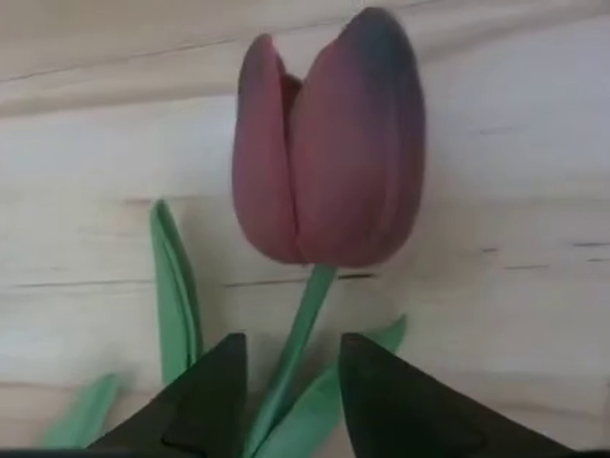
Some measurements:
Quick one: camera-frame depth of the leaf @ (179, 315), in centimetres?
About 12.2cm.
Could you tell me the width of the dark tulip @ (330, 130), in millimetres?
Something like 36mm.
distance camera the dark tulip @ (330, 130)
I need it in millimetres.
Maybe 87mm.
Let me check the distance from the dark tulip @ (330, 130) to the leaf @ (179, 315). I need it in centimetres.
6.1cm
